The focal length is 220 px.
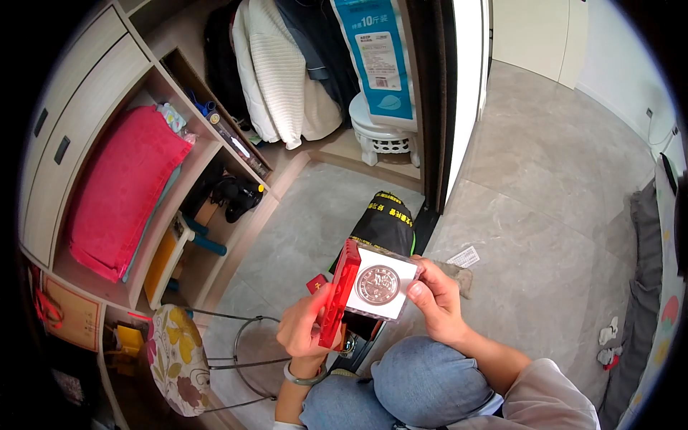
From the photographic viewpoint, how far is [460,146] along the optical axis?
0.831m

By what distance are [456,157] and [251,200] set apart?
2.892 ft

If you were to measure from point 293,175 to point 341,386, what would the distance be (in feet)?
3.080

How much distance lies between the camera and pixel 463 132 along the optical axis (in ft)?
2.760

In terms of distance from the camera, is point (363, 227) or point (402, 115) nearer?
point (402, 115)

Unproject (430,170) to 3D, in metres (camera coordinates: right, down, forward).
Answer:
(0.208, -0.156, 0.581)

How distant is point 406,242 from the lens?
67.0 centimetres

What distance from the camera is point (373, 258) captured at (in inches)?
8.53

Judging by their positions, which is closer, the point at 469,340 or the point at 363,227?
the point at 469,340

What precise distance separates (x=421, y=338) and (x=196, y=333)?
44.1cm

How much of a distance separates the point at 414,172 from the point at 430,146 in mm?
240

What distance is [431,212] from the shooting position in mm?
763

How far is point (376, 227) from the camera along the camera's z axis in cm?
67.0

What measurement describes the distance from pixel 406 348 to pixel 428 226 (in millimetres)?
559

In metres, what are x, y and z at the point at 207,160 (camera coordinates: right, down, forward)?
(-0.501, -0.223, 0.594)

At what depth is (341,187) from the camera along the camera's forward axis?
936 millimetres

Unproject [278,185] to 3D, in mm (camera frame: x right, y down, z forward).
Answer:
(-352, -185, 946)

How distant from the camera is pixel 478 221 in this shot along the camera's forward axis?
71.4cm

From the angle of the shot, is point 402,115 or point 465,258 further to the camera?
point 465,258

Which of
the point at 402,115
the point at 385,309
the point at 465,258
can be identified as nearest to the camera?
the point at 385,309

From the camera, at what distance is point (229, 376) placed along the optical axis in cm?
66.8

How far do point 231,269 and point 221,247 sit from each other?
0.116 metres

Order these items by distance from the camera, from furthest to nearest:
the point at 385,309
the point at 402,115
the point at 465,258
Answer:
the point at 465,258, the point at 402,115, the point at 385,309
